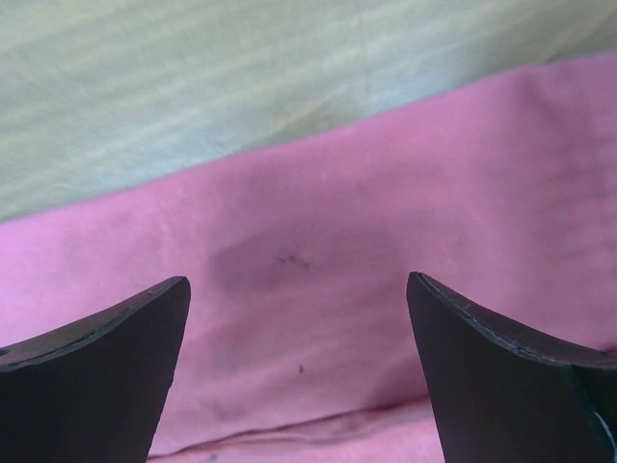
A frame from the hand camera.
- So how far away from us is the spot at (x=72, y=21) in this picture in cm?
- 15.7 centimeters
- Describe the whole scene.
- A pink piece of fabric is spread over a pale wood-grain surface, with a fold near the bottom and a few small dark marks on it. Two dark gripper fingers reach in from the lower left and lower right, with nothing held between them.
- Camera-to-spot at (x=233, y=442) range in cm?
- 19.3 centimeters
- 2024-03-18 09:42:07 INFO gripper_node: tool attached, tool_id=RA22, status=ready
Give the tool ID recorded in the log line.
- RA22
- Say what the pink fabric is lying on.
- A pale wood-grain surface
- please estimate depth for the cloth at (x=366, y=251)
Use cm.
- 17.0 centimeters
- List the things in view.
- A pink piece of fabric, a pale wood-grain surface and two dark gripper fingers are in view.
